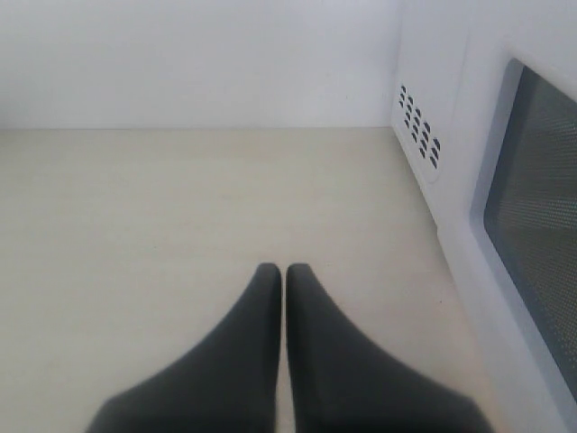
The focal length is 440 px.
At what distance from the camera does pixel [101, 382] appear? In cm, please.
Looks like 31 centimeters.
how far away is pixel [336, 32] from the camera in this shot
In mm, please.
Its depth is about 583 millimeters.
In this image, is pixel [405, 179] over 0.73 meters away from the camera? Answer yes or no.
No.
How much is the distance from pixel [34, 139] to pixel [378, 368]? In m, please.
The distance is about 0.71 meters.
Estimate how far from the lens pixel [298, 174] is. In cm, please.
Somewhere near 56 centimeters.
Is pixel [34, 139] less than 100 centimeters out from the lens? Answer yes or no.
Yes.
